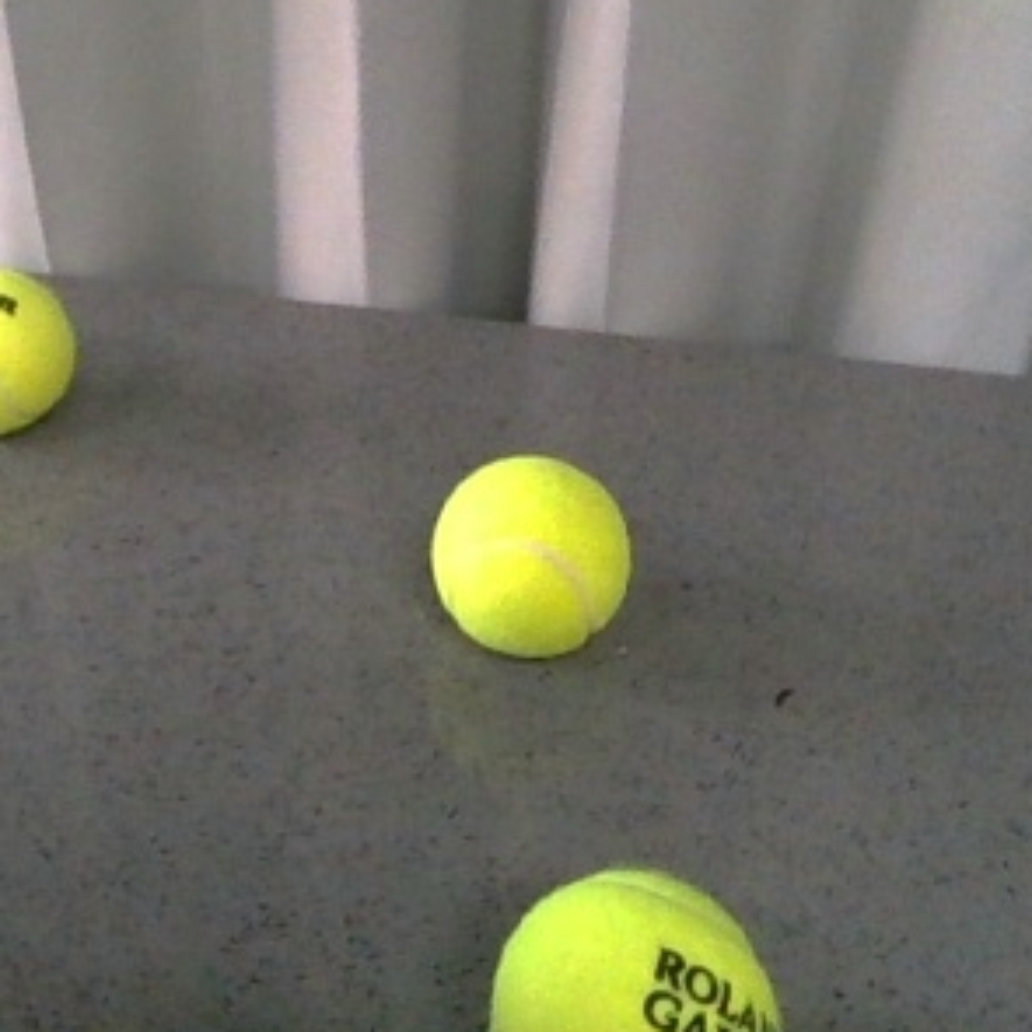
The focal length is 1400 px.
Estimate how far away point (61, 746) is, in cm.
44.8
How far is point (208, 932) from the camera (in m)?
0.39
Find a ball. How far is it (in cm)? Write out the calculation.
Location: (638, 1016)
Opposite edges: (491, 1002), (774, 1002)
Size in pixels = 774 - 491 = 283 px
Real size: about 6.4 cm
Depth = focal length * real size / size in pixels = 1400 * 6.4 / 283 = 31.7 cm
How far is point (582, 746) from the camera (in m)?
0.45
